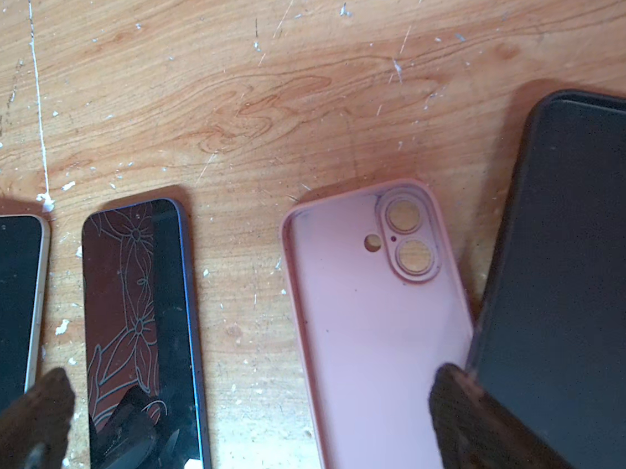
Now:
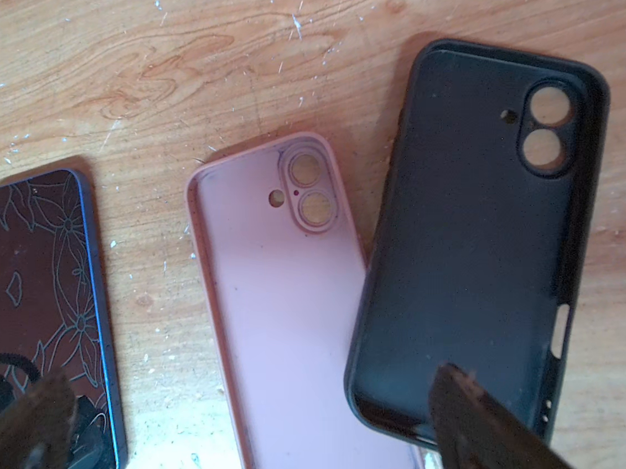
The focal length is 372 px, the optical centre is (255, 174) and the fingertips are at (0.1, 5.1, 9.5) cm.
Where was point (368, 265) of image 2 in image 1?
[477, 325]
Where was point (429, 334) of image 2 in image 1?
[547, 409]
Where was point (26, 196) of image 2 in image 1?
[128, 221]
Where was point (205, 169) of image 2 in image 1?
[300, 208]
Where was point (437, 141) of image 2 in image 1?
[557, 197]
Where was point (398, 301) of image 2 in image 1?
[510, 368]
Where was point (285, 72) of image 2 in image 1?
[383, 115]
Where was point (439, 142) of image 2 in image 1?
[559, 198]
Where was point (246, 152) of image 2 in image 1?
[342, 194]
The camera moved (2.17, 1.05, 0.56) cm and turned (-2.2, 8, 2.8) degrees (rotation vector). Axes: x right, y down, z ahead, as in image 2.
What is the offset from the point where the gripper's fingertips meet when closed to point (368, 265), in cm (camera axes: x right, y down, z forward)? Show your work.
Match in image 1: (477, 325)
Lens distortion: small
Without the rotation = (477, 325) rotated by (2.2, -8, -2.8) degrees = (415, 290)
Shift in x = 415 - 368 = 47 px
Pixels from centre = 415 - 255 = 160 px
Depth = (focal length × move right - pixels from centre × move ahead) / shift = (372 × 2.17 - 160 × 0.56) / 47 = (807.24 - 89.6) / 47 = 717.64 / 47 = 15.3 cm
Right of the camera ≈ 4.7 cm
Down from the camera ≈ 3.5 cm
Offset = (right, down, depth) - fingertips = (4.7, 3.5, 15.3) - (0.1, 5.1, 9.5) = (4.6, -1.6, 5.8) cm
Between the fingers? no
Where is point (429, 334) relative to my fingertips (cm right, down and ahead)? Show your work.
Match in image 1: (547, 409)
Lens distortion: small
Without the rotation = (547, 409) rotated by (2.2, -8, -2.8) degrees = (475, 358)
Shift in x = 475 - 429 = 46 px
Pixels from centre = 475 - 255 = 220 px
Depth = (focal length × move right - pixels from centre × move ahead) / shift = (372 × 2.17 - 220 × 0.56) / 46 = (807.24 - 123.2) / 46 = 684.04 / 46 = 14.9 cm
Right of the camera ≈ 7.0 cm
Down from the camera ≈ 6.0 cm
Offset = (right, down, depth) - fingertips = (7.0, 6.0, 14.9) - (0.1, 5.1, 9.5) = (6.9, 0.9, 5.4) cm
Between the fingers? no
